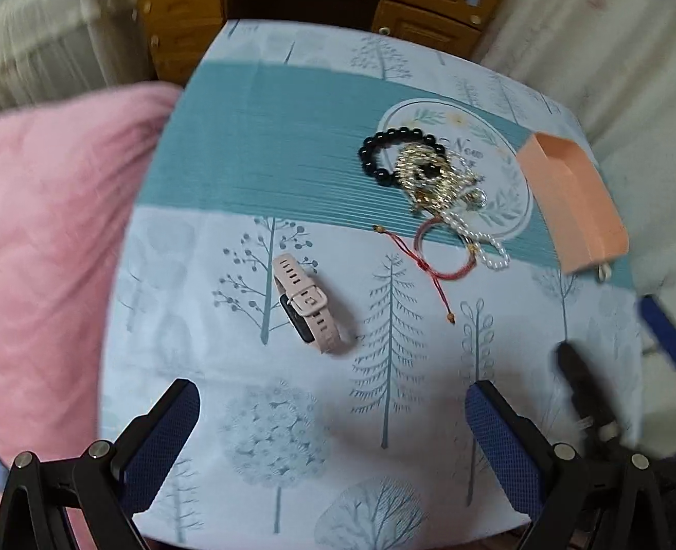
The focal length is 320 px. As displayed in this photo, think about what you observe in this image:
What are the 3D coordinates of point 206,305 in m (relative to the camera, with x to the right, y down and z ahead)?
(-0.104, 0.023, 0.236)

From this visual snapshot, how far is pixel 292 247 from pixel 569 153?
16.65 inches

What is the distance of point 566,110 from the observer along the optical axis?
447mm

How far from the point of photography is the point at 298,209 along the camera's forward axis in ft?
0.90

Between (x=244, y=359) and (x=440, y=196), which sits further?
(x=440, y=196)

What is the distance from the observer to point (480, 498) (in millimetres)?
216

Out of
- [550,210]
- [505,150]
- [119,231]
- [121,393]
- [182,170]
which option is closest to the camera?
[121,393]

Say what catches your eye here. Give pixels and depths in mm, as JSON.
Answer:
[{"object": "watch", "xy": [313, 310], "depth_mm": 190}]

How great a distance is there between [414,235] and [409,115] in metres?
0.16

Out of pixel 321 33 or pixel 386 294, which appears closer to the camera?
pixel 386 294

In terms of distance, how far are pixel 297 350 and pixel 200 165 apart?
0.20m

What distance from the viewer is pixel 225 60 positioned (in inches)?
12.97

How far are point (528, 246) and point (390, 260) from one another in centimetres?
17.2

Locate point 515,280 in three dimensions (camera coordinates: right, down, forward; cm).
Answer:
(18.3, 0.4, 29.0)

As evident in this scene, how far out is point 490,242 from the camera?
296 mm

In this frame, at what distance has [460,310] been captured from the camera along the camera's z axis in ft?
0.88

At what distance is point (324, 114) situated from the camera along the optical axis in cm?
31.6

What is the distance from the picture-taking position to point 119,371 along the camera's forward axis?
206 millimetres
